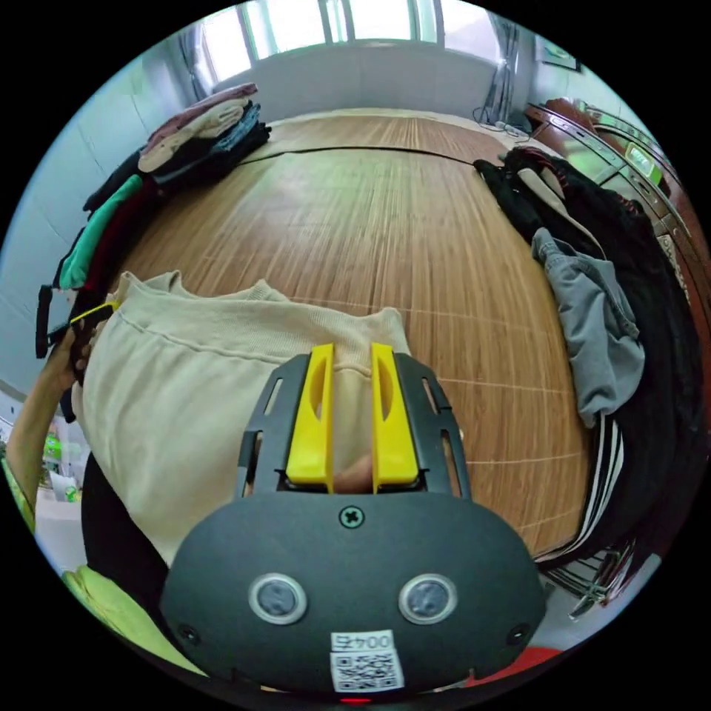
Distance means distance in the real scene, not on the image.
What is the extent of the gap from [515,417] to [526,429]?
17 mm

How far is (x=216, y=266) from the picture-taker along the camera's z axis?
242 mm

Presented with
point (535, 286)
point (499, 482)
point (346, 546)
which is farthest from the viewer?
point (535, 286)

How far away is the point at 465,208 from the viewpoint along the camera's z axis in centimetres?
25.4

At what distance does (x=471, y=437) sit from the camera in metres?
0.154

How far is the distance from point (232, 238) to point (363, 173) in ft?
0.874

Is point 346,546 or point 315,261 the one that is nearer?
point 346,546

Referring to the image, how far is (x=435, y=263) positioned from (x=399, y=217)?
98 millimetres

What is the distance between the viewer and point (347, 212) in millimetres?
256

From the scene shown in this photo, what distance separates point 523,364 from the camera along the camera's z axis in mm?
171

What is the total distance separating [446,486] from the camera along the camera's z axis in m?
0.055

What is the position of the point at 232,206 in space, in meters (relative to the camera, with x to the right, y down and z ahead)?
(-0.246, -0.307, 0.299)

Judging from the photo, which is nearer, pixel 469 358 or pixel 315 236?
pixel 469 358

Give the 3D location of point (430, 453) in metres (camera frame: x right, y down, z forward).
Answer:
(0.026, 0.032, 0.065)

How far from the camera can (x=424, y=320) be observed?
7.60 inches

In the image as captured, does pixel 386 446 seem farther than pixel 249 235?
No

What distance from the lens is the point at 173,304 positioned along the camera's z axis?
7.89 inches

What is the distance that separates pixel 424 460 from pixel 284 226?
0.326 m

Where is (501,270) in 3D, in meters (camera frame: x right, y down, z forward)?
(0.184, -0.114, 0.210)

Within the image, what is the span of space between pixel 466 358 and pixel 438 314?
5.2 centimetres

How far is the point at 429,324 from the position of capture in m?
0.191

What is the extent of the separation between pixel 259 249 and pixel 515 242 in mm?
379

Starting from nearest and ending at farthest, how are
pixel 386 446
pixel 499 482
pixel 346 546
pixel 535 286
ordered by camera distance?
pixel 346 546 < pixel 386 446 < pixel 499 482 < pixel 535 286
